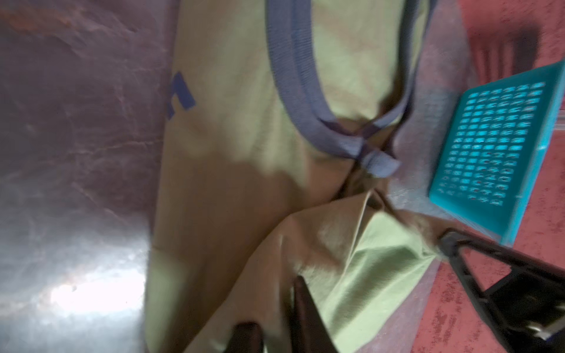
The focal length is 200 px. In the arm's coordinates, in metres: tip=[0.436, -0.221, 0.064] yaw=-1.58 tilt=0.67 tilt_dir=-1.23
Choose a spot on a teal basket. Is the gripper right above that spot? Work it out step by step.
Teal basket: at (499, 135)
Going straight down, the gripper lands at: (278, 290)
Error right in the picture ≈ 0.388 m
Error up in the picture ≈ 0.055 m
Picture right, in the arm's axes = (cos(yaw), sin(yaw)) = (cos(-1.58), sin(-1.58)) = (-0.009, -1.000)
Picture up, in the arm's axes = (-sin(yaw), cos(yaw)) = (1.000, -0.009)
Move = error right × picture right + error up × picture up = 0.388 × (-0.009, -1.000) + 0.055 × (1.000, -0.009) = (0.052, -0.388) m
Target = tip + move = (0.436, -0.221) + (0.052, -0.388) = (0.488, -0.609) m
Length of the move = √(0.052² + (-0.388)²) = 0.391 m
Lined up (within 0.02 m)? 0.391 ≥ 0.02, so no
